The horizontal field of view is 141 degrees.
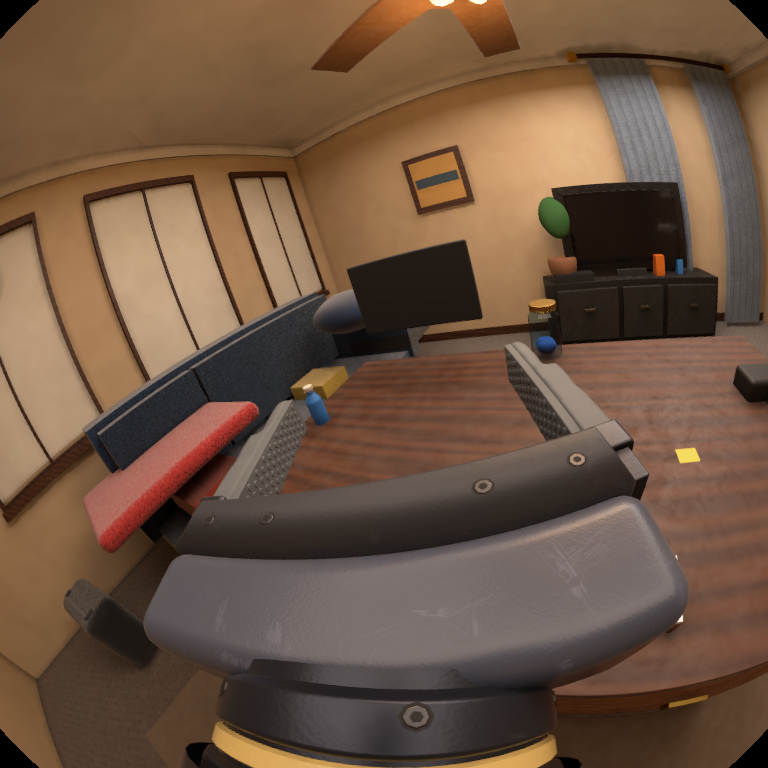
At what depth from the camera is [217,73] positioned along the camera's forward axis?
1.05m

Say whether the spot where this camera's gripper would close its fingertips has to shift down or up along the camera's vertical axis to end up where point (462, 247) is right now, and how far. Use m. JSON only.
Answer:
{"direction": "up", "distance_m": 0.379}

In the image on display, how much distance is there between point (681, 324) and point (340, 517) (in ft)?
10.42

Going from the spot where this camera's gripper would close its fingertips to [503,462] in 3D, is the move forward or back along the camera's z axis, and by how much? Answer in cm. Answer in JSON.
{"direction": "back", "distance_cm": 9.4}

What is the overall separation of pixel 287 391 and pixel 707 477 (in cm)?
217.3

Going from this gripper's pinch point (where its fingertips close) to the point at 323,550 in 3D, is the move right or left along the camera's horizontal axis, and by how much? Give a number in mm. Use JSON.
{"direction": "left", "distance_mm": 19}

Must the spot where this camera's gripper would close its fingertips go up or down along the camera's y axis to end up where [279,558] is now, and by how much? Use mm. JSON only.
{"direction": "down", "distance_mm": 34}

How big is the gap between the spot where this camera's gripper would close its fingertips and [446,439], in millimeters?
486

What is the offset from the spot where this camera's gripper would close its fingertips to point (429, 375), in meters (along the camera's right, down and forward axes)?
(0.125, -0.028, 0.743)

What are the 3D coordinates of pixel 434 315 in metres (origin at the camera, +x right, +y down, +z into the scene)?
(0.154, -0.209, 0.926)

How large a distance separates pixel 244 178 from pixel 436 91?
6.823ft

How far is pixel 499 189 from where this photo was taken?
2.39 metres

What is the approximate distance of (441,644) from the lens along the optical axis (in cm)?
3.2

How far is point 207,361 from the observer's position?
5.115 feet

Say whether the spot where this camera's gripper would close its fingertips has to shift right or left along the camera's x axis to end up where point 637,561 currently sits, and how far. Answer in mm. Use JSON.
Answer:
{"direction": "right", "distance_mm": 31}

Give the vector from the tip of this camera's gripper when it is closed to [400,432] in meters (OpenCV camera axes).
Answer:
(0.029, 0.105, 0.530)

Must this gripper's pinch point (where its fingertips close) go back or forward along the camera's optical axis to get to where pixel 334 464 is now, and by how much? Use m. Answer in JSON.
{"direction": "forward", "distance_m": 0.492}

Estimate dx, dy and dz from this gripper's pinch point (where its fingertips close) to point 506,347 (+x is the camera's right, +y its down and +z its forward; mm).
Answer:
(50, -20, -17)

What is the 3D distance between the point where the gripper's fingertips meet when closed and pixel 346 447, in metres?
0.56

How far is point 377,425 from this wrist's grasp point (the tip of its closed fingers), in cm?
59.2
